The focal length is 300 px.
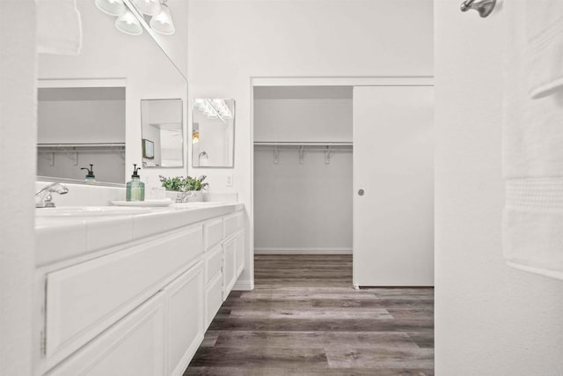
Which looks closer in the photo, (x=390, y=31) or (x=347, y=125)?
(x=390, y=31)

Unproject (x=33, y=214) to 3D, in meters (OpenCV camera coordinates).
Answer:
(-0.31, 0.03, 0.38)

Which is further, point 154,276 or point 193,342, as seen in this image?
point 193,342

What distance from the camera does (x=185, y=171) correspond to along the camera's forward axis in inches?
110

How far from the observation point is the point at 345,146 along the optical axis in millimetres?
4293

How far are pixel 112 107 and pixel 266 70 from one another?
153 centimetres

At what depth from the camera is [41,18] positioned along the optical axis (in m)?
0.61

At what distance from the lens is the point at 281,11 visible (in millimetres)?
2809

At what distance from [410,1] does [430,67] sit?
2.09 ft

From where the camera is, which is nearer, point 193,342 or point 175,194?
point 193,342

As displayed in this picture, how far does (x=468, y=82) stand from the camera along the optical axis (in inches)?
31.4

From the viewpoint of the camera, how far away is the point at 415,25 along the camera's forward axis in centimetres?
284

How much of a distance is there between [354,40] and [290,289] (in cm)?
236

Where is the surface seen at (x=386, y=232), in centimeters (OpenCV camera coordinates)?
(99, 41, 286)

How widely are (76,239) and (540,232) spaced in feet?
2.54

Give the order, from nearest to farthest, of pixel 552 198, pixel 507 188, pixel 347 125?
pixel 552 198, pixel 507 188, pixel 347 125

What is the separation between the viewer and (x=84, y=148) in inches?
59.1

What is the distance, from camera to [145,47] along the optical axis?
205 cm

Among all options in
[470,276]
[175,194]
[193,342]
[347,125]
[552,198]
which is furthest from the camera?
[347,125]

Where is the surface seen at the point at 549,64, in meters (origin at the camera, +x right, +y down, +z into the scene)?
(0.41, -0.19, 0.47)

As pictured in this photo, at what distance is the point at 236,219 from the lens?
2385 millimetres

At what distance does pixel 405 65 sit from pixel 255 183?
95.0 inches

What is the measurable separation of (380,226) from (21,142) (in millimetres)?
2821
